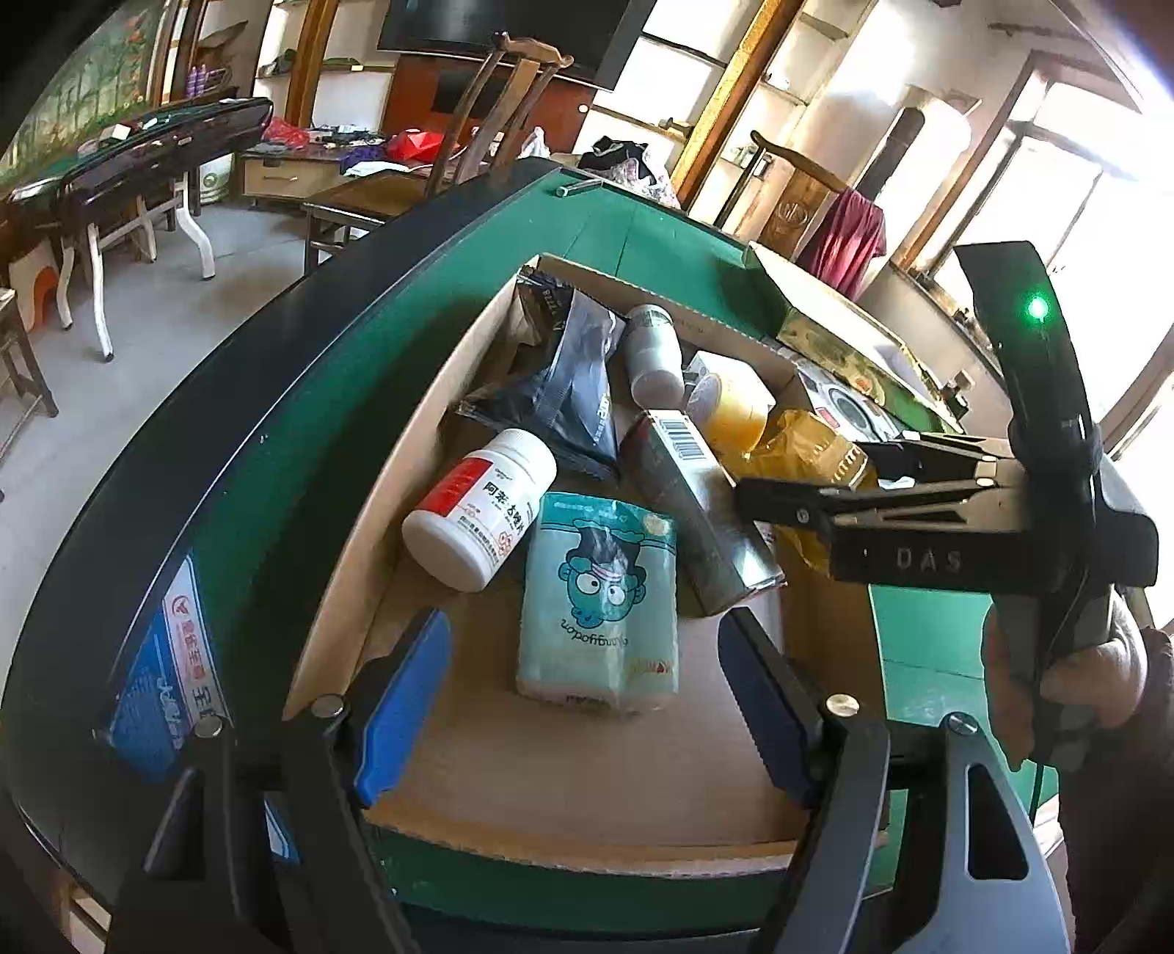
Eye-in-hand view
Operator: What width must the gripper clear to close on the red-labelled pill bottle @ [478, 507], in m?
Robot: 0.032 metres
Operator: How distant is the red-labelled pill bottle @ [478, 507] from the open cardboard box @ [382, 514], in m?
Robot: 0.031 metres
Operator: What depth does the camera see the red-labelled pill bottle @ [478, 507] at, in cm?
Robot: 13.7 centimetres
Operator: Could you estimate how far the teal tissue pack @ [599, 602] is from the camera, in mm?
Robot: 143 millimetres
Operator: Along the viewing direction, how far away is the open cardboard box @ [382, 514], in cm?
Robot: 13.1 centimetres
